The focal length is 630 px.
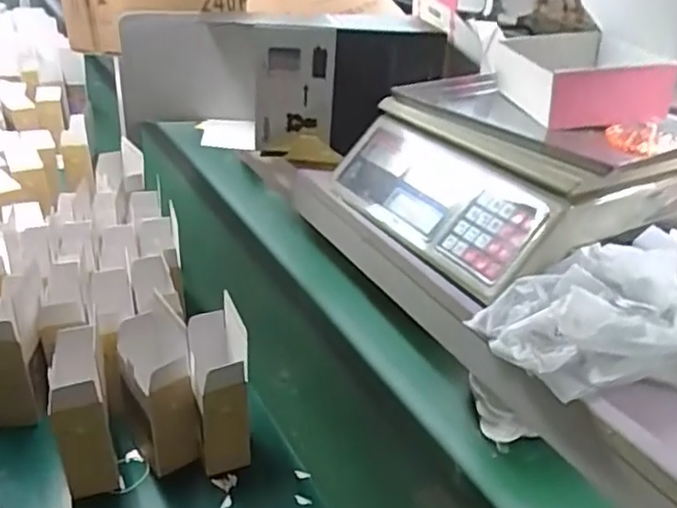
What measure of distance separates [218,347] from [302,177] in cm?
26.2

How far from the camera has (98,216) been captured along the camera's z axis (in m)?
1.155

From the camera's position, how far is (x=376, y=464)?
934 millimetres

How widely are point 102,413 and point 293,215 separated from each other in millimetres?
867

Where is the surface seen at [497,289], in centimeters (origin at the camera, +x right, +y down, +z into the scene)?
(12.8, 2.9, 50.7)

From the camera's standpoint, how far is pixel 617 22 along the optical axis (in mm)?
698

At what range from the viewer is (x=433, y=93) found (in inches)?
29.13

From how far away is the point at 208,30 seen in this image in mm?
742

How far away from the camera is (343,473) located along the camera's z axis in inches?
36.35

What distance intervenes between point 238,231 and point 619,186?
1.134 m

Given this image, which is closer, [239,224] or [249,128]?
[249,128]

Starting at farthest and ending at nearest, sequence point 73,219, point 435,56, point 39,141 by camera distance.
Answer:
point 39,141, point 73,219, point 435,56

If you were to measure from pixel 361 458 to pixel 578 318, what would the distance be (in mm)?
583

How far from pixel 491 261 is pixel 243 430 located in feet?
1.635

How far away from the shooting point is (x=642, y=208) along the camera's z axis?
0.551 meters

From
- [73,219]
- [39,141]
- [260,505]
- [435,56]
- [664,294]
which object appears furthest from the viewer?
[39,141]

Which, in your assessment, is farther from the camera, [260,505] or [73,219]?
[73,219]

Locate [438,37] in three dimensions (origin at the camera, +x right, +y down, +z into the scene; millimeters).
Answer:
(116, -252, 731)

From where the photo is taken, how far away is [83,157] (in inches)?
56.60

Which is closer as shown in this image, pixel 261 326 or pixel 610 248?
pixel 610 248

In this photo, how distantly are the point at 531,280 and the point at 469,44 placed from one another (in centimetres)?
42.6

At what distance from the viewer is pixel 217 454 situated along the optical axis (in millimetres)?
881

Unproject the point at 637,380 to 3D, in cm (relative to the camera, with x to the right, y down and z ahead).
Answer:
(21.0, 8.9, 44.1)
